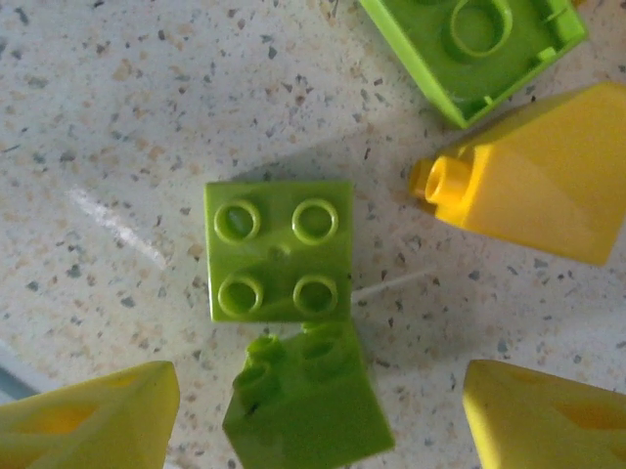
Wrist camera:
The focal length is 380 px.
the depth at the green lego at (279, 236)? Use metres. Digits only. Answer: 0.082
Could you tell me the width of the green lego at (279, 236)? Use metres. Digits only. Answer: 0.031
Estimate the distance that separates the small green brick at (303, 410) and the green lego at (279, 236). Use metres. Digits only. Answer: 0.036
